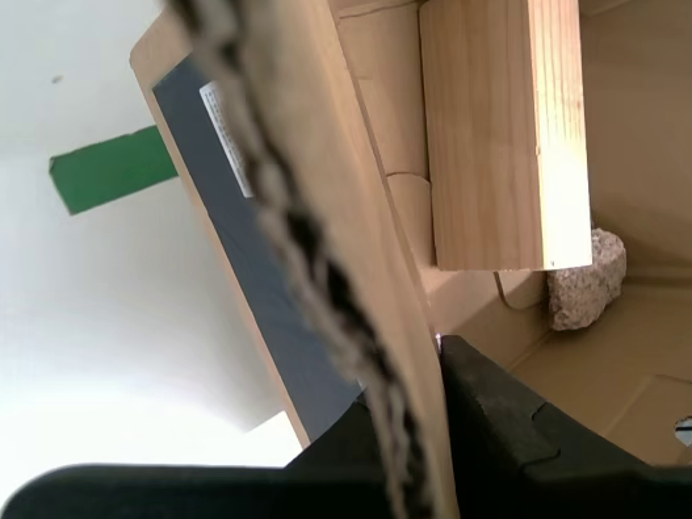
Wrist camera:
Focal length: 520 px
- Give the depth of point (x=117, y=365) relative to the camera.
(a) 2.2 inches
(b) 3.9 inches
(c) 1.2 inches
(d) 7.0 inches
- d
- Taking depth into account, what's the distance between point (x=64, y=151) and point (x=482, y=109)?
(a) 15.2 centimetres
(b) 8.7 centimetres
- a
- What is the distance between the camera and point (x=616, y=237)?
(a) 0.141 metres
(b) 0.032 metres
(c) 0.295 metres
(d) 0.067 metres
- c
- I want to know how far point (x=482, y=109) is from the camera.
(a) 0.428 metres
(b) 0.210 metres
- b
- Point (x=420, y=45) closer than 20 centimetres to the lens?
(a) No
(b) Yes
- a
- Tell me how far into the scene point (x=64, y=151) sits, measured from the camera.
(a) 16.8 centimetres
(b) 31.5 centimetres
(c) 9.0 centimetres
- a
